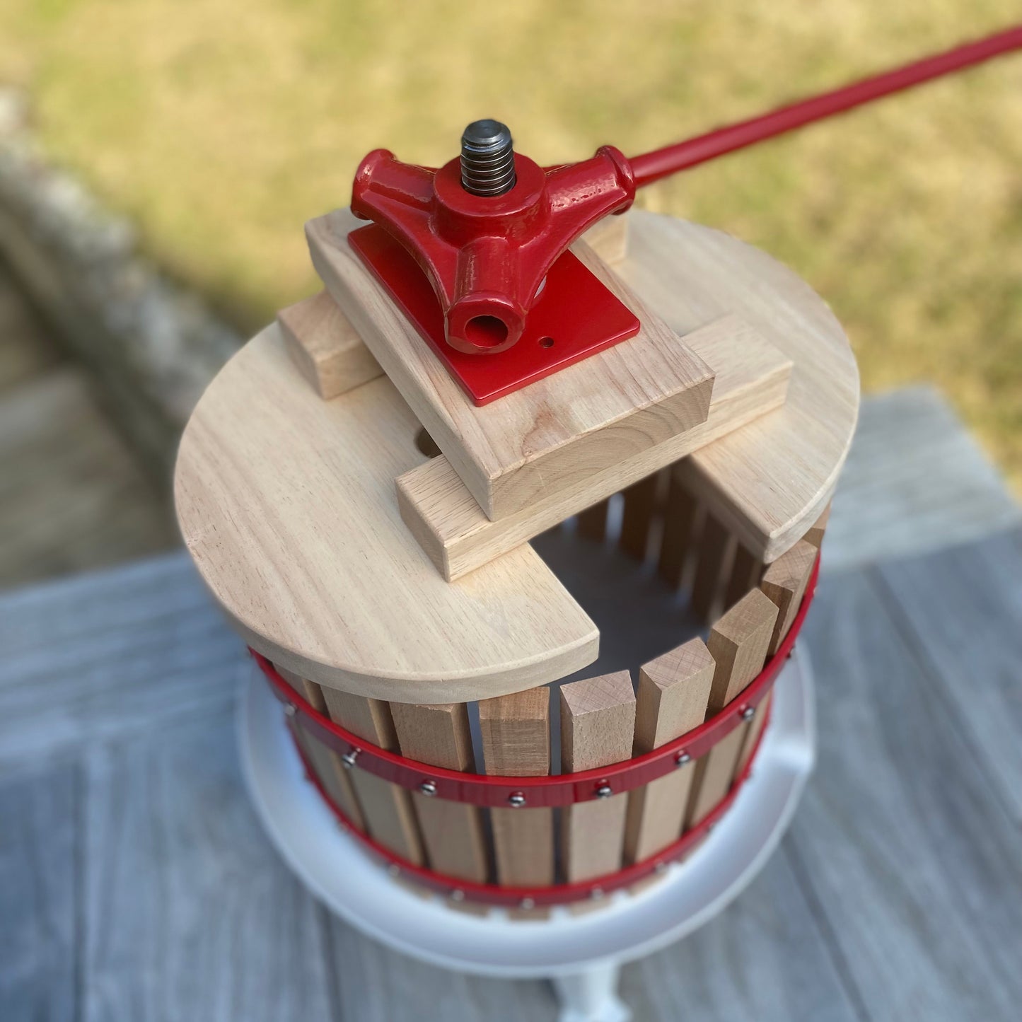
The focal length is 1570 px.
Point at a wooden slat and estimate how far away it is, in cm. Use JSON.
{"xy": [493, 537], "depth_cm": 46.8}
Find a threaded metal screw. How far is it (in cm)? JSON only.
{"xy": [486, 158], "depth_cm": 44.7}
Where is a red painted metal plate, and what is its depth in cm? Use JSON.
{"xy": [542, 339], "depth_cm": 47.3}
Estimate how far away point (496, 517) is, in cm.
46.0
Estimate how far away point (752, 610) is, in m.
0.48
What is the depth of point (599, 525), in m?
0.65
